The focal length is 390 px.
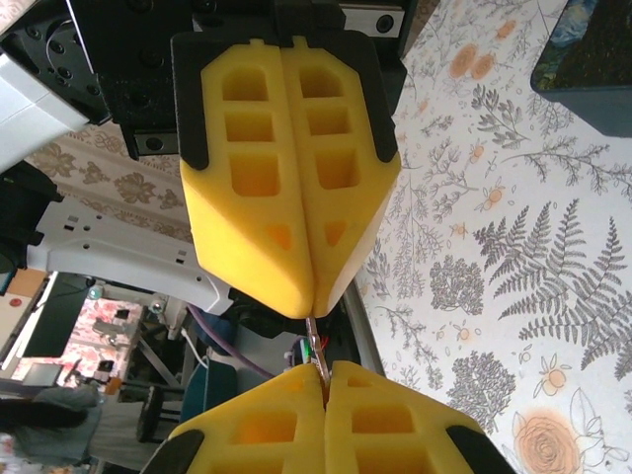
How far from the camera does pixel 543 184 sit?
297 mm

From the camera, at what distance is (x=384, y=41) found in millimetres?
136

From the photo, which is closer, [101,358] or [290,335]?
[290,335]

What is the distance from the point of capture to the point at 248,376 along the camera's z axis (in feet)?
2.322

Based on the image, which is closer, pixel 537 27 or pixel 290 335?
pixel 537 27

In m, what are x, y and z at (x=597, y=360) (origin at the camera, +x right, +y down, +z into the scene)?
(0.166, 0.074, 0.227)

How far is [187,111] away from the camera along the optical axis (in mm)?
85

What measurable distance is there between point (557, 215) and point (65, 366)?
3.914 metres

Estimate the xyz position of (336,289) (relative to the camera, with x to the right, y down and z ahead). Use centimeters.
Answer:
(0.4, 1.2, 8.4)

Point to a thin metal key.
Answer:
(316,348)

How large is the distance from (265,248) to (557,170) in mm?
289

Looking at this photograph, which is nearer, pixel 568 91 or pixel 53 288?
pixel 568 91

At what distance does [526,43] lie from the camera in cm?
35.8

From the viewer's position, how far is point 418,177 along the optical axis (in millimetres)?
445

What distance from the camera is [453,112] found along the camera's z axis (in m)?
0.424

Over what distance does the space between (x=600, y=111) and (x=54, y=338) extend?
3.654 feet

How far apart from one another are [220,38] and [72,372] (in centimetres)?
394.7

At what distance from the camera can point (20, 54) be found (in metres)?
0.186
